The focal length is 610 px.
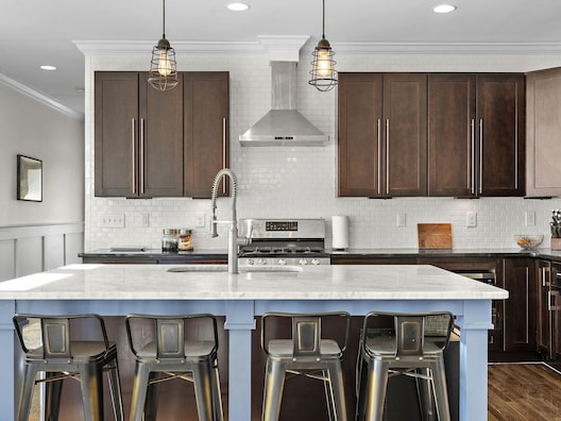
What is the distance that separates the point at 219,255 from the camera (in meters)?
5.04

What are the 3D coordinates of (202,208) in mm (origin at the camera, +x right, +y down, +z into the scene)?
(-721, -15, 5624)

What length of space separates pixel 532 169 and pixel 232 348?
11.7 ft

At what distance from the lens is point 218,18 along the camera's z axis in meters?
4.79

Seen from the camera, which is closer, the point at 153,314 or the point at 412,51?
the point at 153,314

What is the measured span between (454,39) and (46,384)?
4284 mm

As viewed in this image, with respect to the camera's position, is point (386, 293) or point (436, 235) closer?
point (386, 293)

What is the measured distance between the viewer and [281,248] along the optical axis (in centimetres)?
537

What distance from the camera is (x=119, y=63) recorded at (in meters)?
5.56

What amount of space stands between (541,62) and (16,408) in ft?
16.8

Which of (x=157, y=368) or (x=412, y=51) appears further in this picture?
(x=412, y=51)

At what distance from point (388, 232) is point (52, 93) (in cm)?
466

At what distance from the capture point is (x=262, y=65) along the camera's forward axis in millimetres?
5570

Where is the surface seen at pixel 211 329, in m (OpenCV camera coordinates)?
(-0.34, 0.59, 3.03)

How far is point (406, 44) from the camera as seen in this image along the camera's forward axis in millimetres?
5431

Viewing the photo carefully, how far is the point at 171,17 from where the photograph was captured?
4776mm

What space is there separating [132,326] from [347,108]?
9.96 ft

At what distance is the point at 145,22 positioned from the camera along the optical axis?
16.0ft

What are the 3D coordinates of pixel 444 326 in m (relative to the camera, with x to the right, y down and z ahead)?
(0.81, 0.57, 2.97)

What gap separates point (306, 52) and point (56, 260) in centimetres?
500

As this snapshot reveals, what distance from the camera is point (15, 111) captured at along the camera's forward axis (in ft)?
23.4
